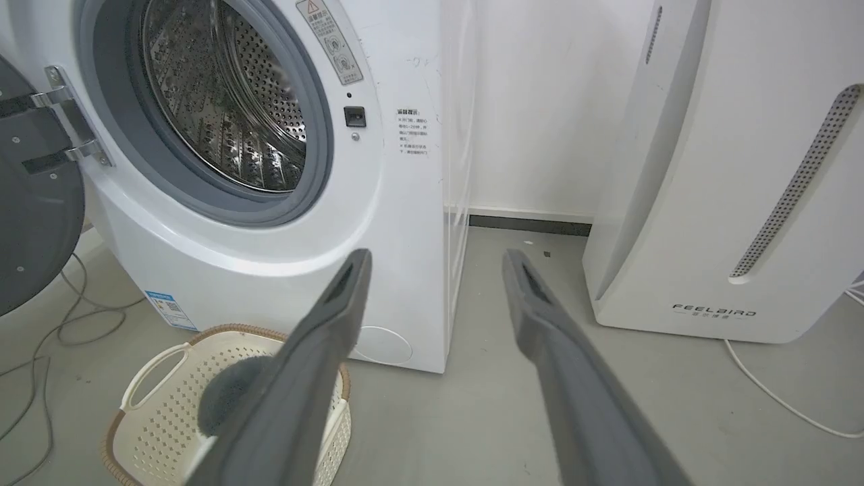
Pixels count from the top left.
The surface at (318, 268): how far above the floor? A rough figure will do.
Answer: approx. 27cm
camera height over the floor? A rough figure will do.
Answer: approx. 59cm
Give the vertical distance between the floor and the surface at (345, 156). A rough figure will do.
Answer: approx. 43cm
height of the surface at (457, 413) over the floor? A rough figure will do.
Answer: approx. 0cm
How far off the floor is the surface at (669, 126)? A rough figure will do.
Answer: approx. 43cm
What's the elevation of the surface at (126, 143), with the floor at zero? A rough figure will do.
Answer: approx. 44cm
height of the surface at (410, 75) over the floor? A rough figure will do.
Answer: approx. 53cm
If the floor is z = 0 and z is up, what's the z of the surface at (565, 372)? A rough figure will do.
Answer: approx. 52cm
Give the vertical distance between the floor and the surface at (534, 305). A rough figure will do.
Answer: approx. 52cm
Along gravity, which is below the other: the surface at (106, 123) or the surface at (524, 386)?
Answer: the surface at (524, 386)
